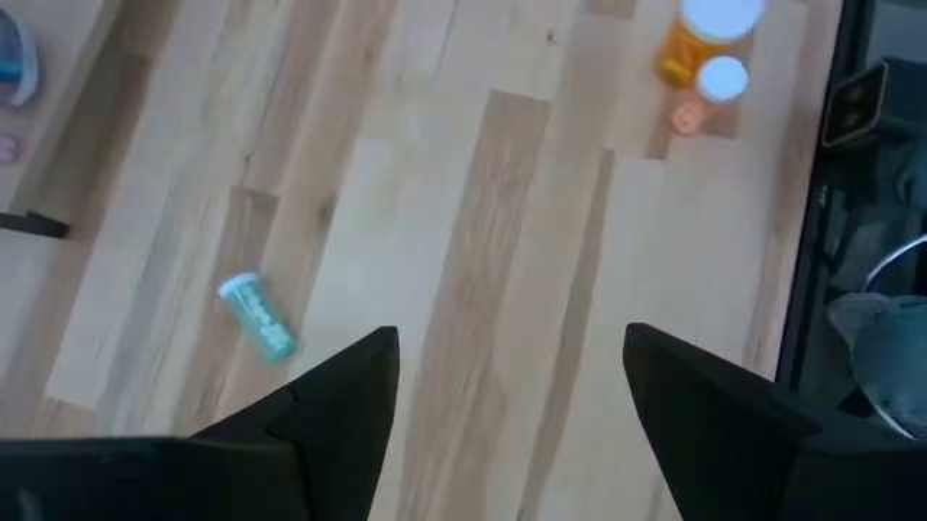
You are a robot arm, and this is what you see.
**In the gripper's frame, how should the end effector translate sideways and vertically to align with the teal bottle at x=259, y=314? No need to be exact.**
left 16 cm / down 9 cm

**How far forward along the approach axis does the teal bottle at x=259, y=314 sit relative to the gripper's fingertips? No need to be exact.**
20 cm

